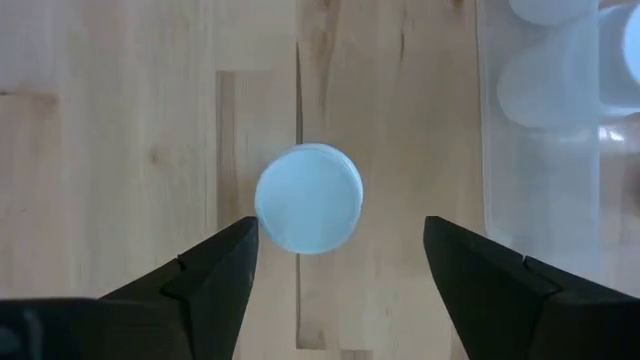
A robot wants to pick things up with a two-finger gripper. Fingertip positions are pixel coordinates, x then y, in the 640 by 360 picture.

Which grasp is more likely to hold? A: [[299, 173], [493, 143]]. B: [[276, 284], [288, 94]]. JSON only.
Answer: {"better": "B", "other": "finger_hits_object"}

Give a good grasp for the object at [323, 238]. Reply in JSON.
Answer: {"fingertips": [[249, 163], [375, 220]]}

